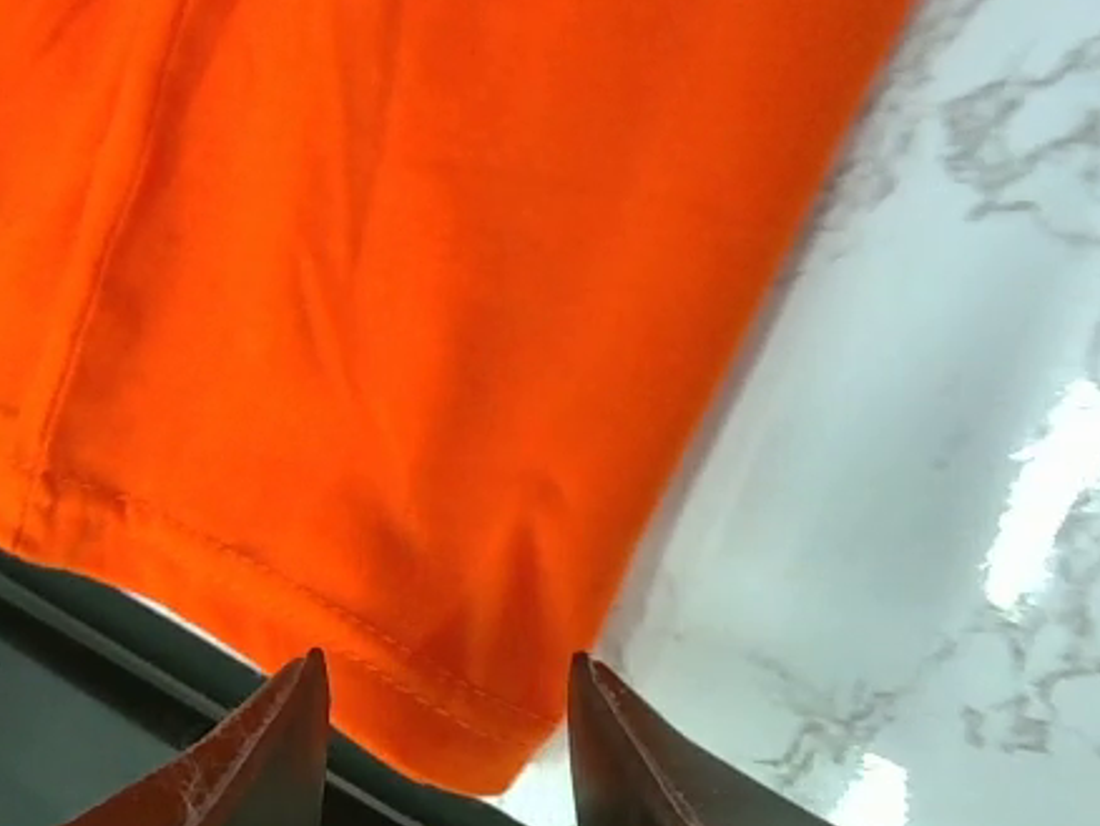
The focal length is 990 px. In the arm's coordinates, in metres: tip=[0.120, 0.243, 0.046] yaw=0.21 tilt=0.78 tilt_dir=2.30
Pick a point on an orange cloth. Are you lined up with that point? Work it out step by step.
Orange cloth: at (320, 279)
Where the gripper would land, going straight down: (517, 632)
Gap right in the image: about -0.038 m
Gap up in the image: about 0.061 m
Image right, in the arm's axes = (cos(yaw), sin(yaw)) = (cos(0.21), sin(0.21)) = (0.978, 0.208)
Image up, in the arm's axes = (-sin(yaw), cos(yaw)) = (-0.208, 0.978)
Move = gap right * image right + gap up * image up = -0.038 * (0.978, 0.208) + 0.061 * (-0.208, 0.978) = (-0.050, 0.052) m
Target = tip + move = (0.120, 0.243) + (-0.050, 0.052) = (0.070, 0.295) m
Length of the move = sqrt((-0.050)^2 + 0.052^2) = 0.072 m
Lined up (within 0.02 m)? 0.072 >= 0.02, so no
